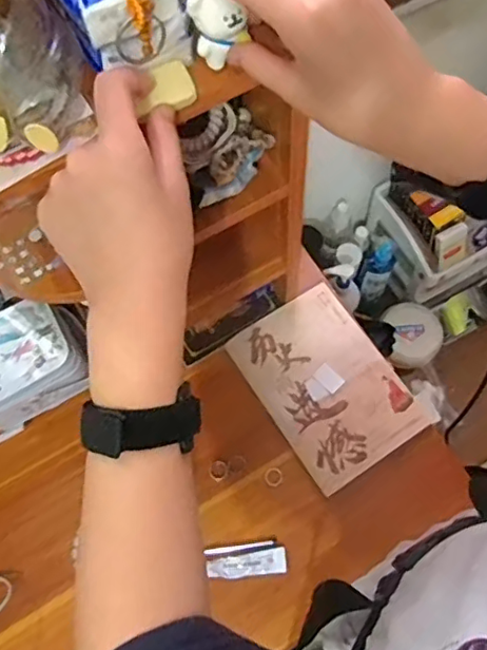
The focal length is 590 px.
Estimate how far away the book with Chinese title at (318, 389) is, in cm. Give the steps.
Edges: (279, 308), (384, 458)
Physical size ≈ 21.3 cm
Size in pixels = √((384 - 279)² + (458 - 308)²) = 183 px
Distance = focal length · physical size / size in pixels = 590 · 21.3 / 183 = 68.7 cm
